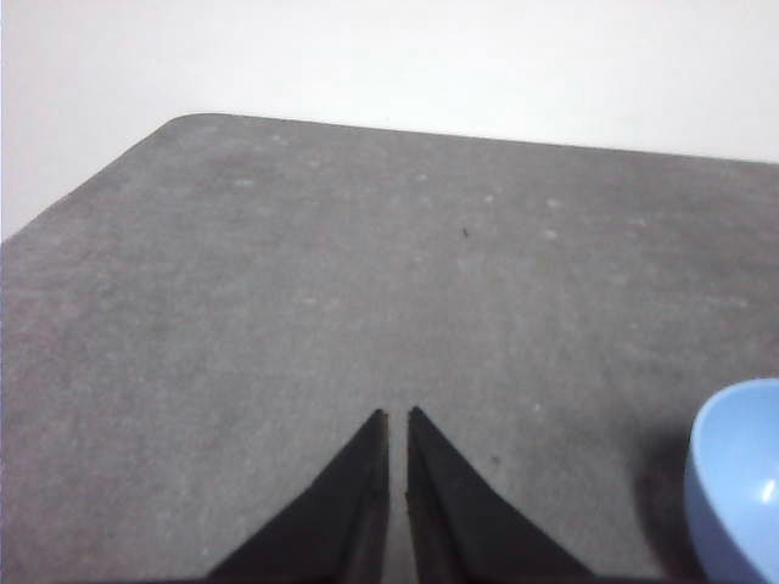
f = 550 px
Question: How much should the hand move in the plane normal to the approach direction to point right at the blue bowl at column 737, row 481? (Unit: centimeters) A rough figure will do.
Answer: 15 centimetres right, then 9 centimetres down

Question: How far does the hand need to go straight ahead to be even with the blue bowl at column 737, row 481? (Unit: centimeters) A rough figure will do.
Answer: 10 centimetres

